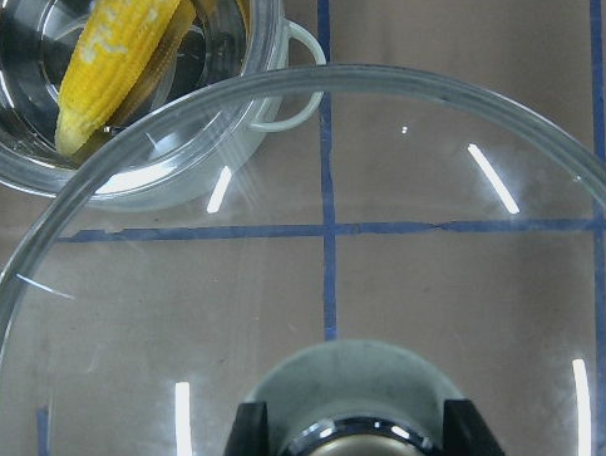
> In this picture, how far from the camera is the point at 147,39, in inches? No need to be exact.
It's roughly 16 inches from the lens.
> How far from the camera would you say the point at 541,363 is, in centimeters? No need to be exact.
Looks like 51 centimeters.
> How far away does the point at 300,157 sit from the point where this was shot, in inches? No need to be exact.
That's 20 inches.
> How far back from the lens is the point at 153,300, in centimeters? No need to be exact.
It's about 50 centimeters away.
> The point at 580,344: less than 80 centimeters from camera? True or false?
true
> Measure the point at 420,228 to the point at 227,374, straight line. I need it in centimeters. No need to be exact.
Approximately 21 centimeters.
